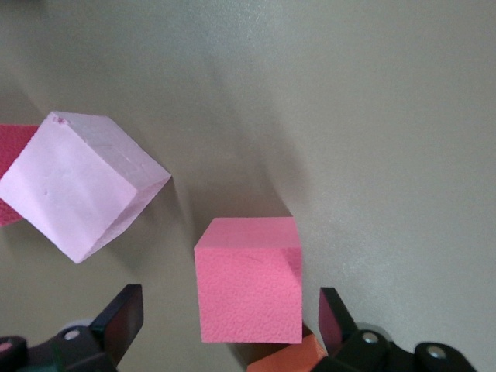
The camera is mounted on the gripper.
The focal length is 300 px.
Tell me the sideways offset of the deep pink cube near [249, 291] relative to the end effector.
1.0 cm to the right
